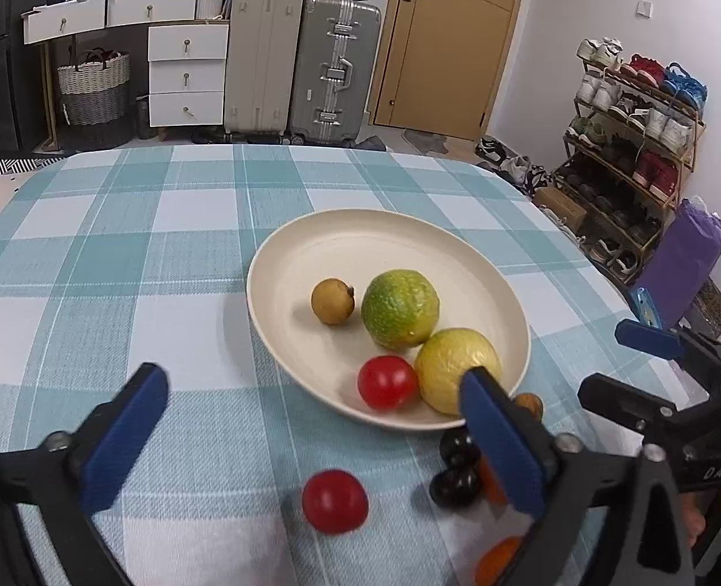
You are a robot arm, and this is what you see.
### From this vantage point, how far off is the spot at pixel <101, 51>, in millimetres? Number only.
1112

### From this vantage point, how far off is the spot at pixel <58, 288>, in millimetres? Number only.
206

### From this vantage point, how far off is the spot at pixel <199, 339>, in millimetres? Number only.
219

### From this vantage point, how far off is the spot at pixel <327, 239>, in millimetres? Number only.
307

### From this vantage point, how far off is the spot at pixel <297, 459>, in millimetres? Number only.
180

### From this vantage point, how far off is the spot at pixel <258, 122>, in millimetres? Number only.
1509

